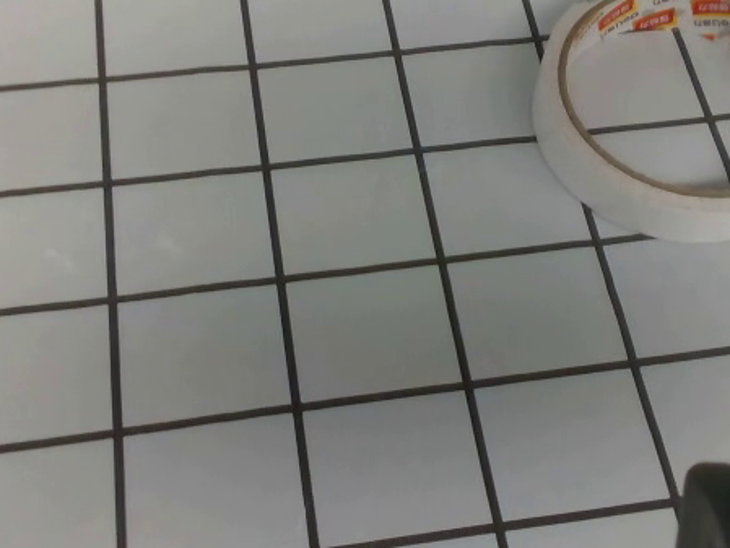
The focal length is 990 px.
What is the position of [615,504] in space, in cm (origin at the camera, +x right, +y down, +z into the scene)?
(7.1, 6.5, 27.8)

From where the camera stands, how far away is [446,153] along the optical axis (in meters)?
0.339

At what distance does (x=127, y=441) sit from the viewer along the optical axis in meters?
0.283

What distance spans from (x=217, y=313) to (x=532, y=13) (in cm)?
16.9

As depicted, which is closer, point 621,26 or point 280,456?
point 280,456

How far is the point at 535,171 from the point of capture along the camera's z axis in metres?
0.336

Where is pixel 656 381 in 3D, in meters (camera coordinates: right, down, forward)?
(0.088, 0.033, 0.298)

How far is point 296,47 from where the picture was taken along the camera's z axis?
361mm

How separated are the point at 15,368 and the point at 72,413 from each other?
23mm

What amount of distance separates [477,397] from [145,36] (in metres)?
0.180

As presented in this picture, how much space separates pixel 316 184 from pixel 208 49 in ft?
0.232

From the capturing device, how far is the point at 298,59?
0.358 m

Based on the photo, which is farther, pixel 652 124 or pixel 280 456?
pixel 652 124

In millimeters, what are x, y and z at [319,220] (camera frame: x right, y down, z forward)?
(-15, -18, 323)

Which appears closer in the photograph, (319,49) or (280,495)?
(280,495)

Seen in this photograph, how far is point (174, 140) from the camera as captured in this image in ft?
1.107

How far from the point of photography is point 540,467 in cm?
28.3

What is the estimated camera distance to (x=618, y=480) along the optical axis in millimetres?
282

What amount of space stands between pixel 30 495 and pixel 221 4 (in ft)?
0.628

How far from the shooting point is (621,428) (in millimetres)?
290

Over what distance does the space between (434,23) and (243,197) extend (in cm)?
10.4
